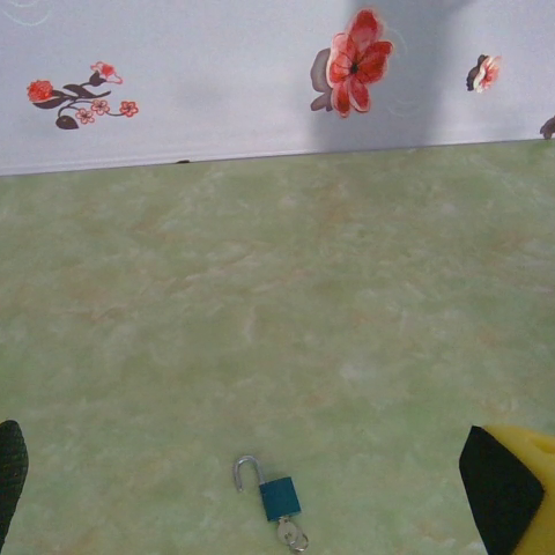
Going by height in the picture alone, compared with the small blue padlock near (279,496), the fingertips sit higher.
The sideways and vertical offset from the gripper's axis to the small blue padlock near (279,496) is 2.5 cm to the right and 22.1 cm down.
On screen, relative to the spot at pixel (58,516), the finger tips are higher.
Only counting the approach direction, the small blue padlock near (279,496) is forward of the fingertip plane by 13.7 cm.
